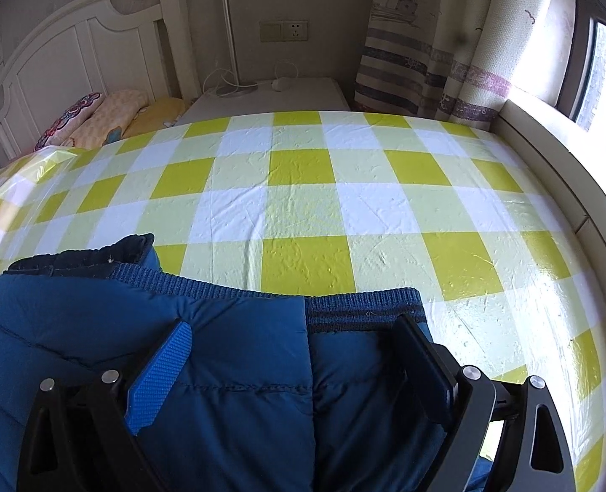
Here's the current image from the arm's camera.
Operator: How far back from the lens is the striped curtain? Round it.
Robot: About 0.48 metres
Operator: I need to know: is point x=328, y=284 over 0.26 metres from the camera? (yes/no)
Robot: No
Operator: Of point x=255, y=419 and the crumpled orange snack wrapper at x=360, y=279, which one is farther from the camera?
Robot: I don't see the crumpled orange snack wrapper anywhere in the frame.
Operator: Point to a yellow-and-white checked sheet.
Robot: x=308, y=209
Operator: Tell me how far into the scene point x=339, y=179 sits, measured from the camera. Round it.
Robot: About 0.22 metres
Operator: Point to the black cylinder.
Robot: I can't find the black cylinder in this picture.
Operator: At which pixel can you see the blue padded jacket, and how far away, in m?
Robot: x=220, y=377, 0.10 metres
Operator: At which pixel can you see the white nightstand, and how far away, in m?
Robot: x=270, y=99, 0.70 metres
